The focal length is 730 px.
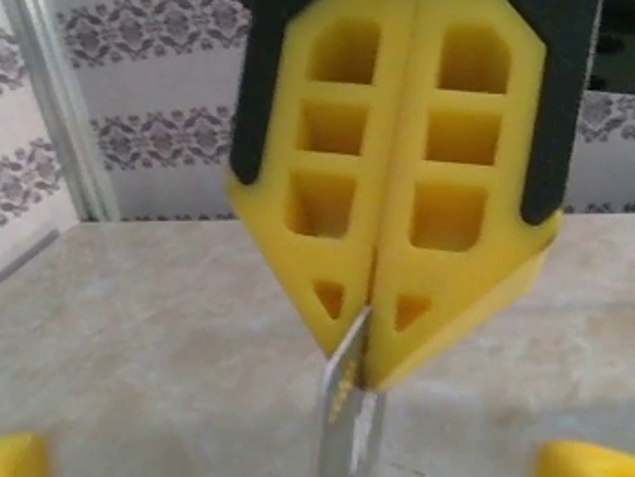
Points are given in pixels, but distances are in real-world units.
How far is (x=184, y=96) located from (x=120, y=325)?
12.05 inches

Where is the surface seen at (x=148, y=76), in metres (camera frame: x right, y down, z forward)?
(-0.195, -0.187, 0.820)

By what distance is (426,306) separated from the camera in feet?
0.363

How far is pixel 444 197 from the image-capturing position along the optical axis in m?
0.110

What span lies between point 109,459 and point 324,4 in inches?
16.64

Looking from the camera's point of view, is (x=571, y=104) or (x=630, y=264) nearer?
(x=571, y=104)

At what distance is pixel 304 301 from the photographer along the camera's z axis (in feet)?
0.371

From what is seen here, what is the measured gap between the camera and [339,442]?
0.116 metres

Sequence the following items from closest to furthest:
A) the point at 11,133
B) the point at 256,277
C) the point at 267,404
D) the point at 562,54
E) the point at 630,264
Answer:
the point at 562,54
the point at 267,404
the point at 630,264
the point at 256,277
the point at 11,133

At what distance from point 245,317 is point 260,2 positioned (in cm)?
49.6

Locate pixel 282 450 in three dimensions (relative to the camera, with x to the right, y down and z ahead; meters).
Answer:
(-0.022, 0.130, 0.450)

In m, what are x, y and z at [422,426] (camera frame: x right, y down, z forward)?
(0.063, 0.114, 0.447)

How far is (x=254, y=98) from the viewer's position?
114mm

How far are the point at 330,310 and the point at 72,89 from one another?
0.819m

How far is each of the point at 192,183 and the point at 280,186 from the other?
2.544 feet

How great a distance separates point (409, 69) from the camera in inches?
4.24

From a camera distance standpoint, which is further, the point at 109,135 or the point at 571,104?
the point at 109,135

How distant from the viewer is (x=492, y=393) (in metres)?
0.462

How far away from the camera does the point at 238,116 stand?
114 millimetres

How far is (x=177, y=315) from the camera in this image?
24.38 inches

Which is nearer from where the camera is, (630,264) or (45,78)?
(630,264)

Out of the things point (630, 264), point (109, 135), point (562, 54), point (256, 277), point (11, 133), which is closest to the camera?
point (562, 54)
